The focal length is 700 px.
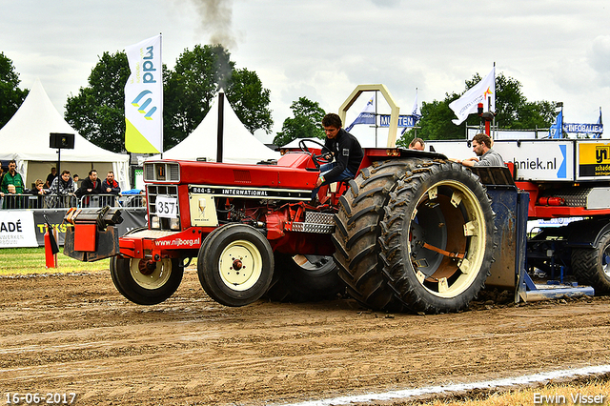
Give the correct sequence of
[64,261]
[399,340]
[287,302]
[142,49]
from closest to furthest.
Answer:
1. [399,340]
2. [287,302]
3. [64,261]
4. [142,49]

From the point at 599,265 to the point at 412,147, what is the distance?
125 inches

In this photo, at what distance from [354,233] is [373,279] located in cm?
48

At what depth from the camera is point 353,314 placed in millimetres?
6930

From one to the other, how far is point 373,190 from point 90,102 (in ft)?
204

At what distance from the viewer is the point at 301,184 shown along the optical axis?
7.14 meters

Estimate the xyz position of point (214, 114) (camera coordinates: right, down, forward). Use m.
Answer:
(-3.69, -3.61, 28.64)

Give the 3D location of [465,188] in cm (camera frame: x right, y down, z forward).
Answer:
(168, -15, 730)

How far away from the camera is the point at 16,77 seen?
67.3m

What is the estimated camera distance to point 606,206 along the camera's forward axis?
8.68 meters

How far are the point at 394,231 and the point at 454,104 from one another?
1791 cm

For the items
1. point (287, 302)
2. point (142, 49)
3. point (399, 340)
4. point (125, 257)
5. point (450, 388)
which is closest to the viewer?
point (450, 388)

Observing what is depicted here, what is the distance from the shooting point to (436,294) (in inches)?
276

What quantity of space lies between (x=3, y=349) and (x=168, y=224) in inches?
76.1

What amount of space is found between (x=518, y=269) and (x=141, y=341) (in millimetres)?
4107

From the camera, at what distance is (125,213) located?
15484 millimetres

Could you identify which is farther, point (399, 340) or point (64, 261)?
point (64, 261)

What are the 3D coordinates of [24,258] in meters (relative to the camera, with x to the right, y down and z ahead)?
(-5.38, 1.07, 13.40)

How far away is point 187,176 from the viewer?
6.45 meters

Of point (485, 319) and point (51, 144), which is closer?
point (485, 319)

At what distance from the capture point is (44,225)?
15.4m

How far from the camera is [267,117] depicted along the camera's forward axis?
6303cm

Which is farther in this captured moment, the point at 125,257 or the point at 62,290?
the point at 62,290
